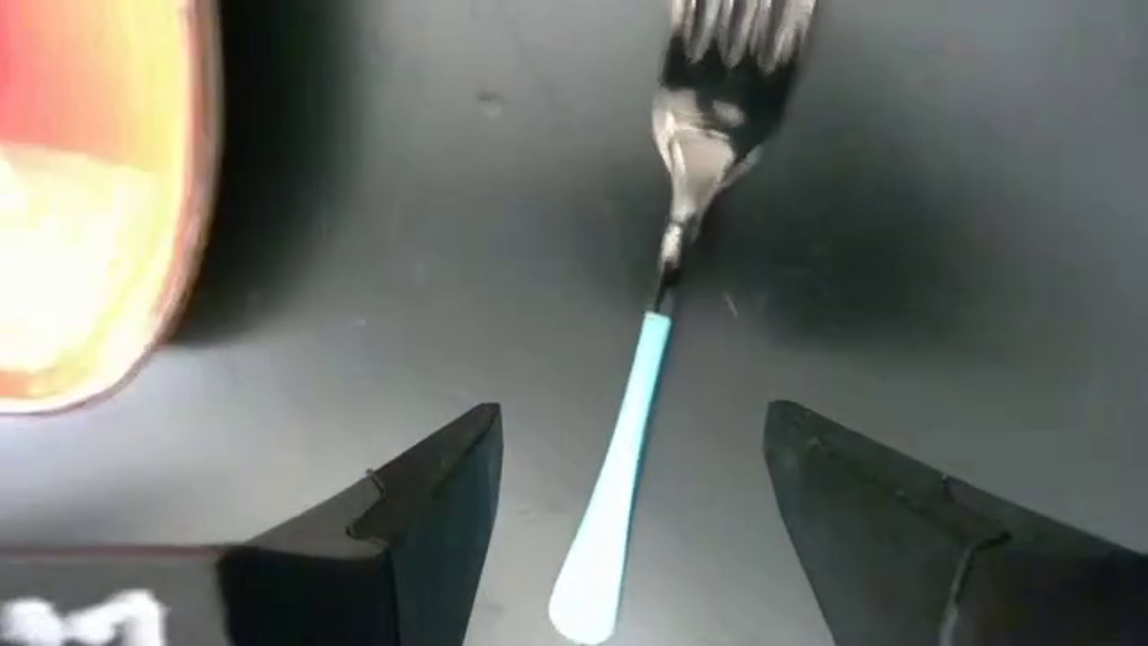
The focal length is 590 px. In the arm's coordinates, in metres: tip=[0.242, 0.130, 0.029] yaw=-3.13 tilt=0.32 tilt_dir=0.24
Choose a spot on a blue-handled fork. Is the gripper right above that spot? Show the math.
Blue-handled fork: at (626, 404)
Where the gripper would land: (667, 349)
Gap right in the picture ~ -0.009 m
Gap up in the picture ~ -0.016 m
Picture right, in the arm's axes = (cos(yaw), sin(yaw)) = (cos(-3.13), sin(-3.13)) = (-1.000, -0.012)
Picture up, in the arm's axes = (-sin(yaw), cos(yaw)) = (0.012, -1.000)
Move = gap right * picture right + gap up * picture up = -0.009 * (-1.000, -0.012) + (-0.016) * (0.012, -1.000) = (0.009, 0.016) m
Target = tip + move = (0.242, 0.130) + (0.009, 0.016) = (0.251, 0.146) m
Distance to move = sqrt(0.009**2 + 0.016**2) = 0.018 m
Lined up (within 0.02 m)? 0.018 < 0.02, so yes
